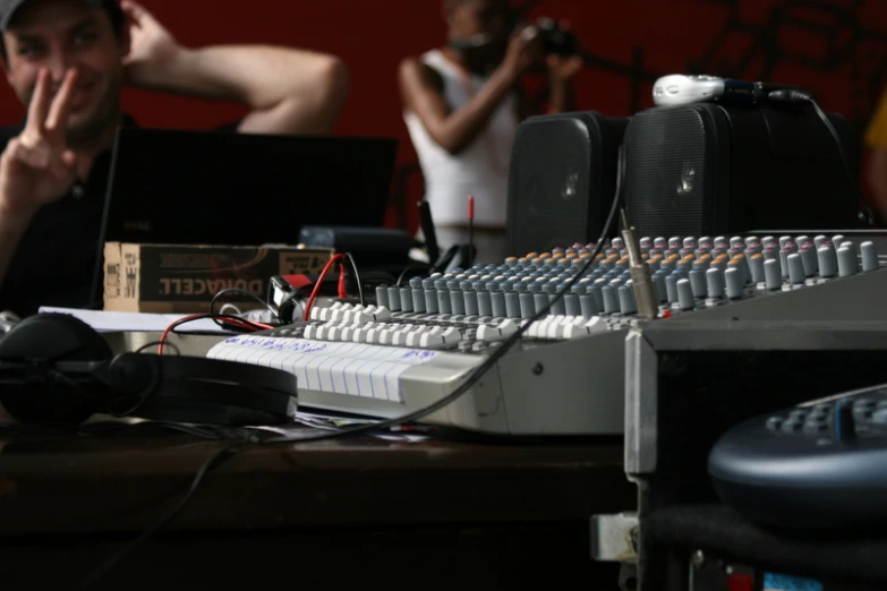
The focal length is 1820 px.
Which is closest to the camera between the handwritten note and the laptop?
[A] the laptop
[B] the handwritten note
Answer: B
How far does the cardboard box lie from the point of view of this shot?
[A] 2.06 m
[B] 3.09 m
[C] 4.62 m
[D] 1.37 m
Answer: A
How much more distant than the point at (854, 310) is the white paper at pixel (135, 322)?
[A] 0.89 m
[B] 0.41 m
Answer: B
